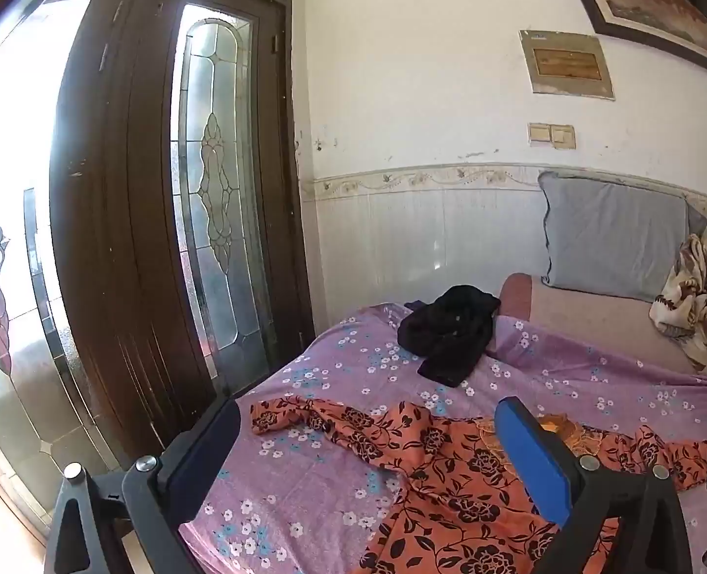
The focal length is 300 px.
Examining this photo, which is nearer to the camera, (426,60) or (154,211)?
(154,211)

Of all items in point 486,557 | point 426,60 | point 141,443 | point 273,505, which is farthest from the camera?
point 426,60

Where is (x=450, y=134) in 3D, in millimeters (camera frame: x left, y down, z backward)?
(-348, -573, -973)

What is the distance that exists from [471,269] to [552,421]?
2.213ft

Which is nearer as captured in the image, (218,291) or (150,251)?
(150,251)

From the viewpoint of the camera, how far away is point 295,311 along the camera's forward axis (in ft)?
4.426

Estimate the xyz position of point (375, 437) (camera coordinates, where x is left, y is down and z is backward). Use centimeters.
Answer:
(-4.1, 29.0, -53.1)

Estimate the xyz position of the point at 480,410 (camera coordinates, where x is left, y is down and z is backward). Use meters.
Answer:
(-0.281, 0.269, -0.580)

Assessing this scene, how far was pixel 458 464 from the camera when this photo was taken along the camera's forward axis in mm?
438

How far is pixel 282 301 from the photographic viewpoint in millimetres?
1283

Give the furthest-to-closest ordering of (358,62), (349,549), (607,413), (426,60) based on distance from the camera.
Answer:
(358,62) → (426,60) → (607,413) → (349,549)

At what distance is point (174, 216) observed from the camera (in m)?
0.810

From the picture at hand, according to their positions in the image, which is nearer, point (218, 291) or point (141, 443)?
point (141, 443)

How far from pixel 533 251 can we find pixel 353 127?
2.877 ft

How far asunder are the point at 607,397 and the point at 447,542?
0.563 metres

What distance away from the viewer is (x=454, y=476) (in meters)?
0.412

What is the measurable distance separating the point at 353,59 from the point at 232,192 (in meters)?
0.807

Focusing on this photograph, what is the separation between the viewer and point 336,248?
1.369 m

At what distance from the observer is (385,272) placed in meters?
1.261

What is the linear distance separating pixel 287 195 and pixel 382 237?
0.454 m

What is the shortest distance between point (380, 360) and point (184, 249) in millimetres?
712

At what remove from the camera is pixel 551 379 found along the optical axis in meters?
0.629

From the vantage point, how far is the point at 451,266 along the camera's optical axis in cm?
110.0
